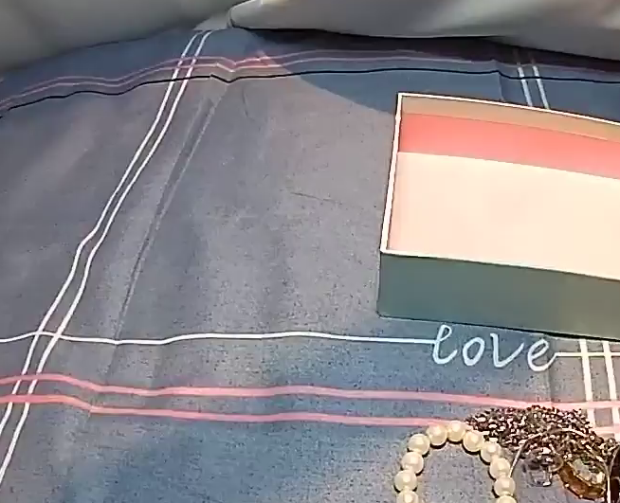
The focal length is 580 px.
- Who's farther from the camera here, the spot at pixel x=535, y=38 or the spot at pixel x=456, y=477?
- The spot at pixel x=535, y=38.
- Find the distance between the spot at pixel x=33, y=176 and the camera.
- 44.8 centimeters.
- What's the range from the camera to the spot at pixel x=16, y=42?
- 56.3 centimeters.
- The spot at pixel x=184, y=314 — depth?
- 32.0 centimeters.
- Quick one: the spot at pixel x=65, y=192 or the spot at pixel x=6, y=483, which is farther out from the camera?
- The spot at pixel x=65, y=192.
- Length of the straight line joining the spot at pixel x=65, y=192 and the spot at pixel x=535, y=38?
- 39.7 centimeters.
